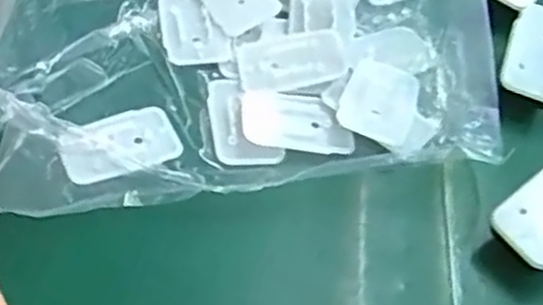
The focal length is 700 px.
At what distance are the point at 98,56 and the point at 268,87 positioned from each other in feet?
0.360

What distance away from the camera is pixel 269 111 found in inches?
17.12

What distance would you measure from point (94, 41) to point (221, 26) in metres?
0.088

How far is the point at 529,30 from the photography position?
0.472 m

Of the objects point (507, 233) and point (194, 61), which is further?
point (194, 61)

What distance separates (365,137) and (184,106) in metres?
0.113

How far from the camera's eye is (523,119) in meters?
0.468

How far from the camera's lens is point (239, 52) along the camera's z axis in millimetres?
462

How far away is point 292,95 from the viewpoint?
1.447 feet

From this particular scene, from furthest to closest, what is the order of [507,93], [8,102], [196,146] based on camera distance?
[507,93], [196,146], [8,102]

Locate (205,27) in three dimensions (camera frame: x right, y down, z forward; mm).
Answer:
(-45, -85, 474)

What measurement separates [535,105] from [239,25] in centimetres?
19.7

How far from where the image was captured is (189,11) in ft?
1.582

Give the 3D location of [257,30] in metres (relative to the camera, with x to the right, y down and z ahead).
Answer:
(-0.010, -0.083, 0.480)

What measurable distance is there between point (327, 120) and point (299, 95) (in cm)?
2.3

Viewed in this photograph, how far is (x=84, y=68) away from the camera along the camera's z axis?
0.425 metres

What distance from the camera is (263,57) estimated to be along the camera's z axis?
45.5 cm

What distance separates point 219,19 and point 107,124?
4.52 inches

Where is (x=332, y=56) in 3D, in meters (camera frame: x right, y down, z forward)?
(0.038, -0.061, 0.449)

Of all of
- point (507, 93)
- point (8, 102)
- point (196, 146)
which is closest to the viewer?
point (8, 102)

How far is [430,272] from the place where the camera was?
384 mm

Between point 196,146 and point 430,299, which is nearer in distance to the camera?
point 430,299

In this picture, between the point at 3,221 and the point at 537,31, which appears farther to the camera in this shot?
the point at 537,31
